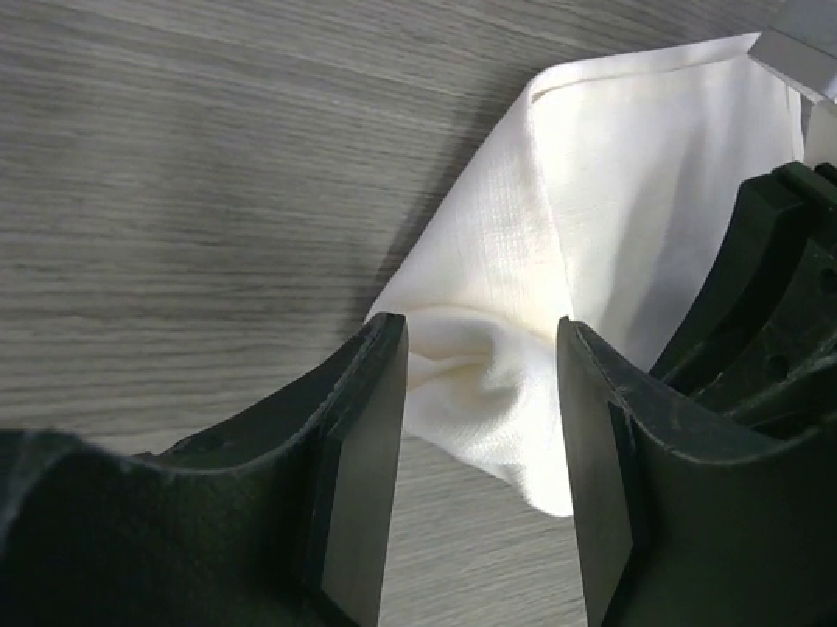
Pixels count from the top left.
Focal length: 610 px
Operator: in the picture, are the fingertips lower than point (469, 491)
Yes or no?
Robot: no
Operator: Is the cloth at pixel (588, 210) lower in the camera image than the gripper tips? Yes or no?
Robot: no
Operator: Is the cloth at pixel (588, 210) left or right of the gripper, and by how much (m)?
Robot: 0.039 metres right
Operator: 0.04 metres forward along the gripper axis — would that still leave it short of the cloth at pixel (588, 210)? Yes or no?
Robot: yes
